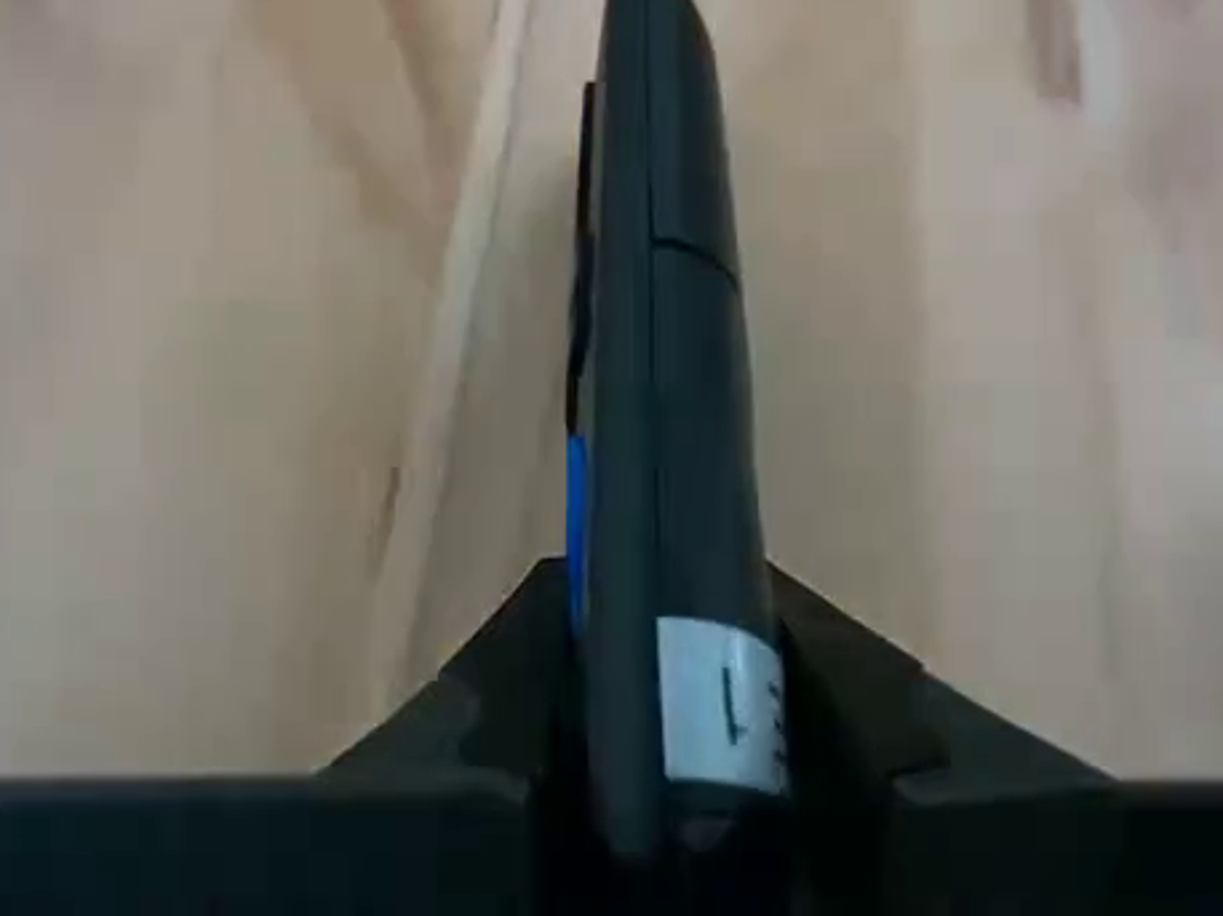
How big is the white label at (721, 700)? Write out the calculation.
True size ≈ 1.3 cm
Endpoints: (717, 623), (726, 783)
Apparent size = √((726 − 717)² + (783 − 623)²) = 160 px
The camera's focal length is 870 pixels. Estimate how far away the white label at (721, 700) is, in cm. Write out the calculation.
Distance from the camera = focal length × true size / apparent size = 870 × 1.3 / 160 = 7.1 cm
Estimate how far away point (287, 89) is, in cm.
15.0
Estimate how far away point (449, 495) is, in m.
0.14
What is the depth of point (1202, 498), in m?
0.18
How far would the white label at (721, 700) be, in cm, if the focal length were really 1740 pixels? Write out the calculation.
Distance from the camera = focal length × true size / apparent size = 1740 × 1.3 / 160 = 14.1 cm
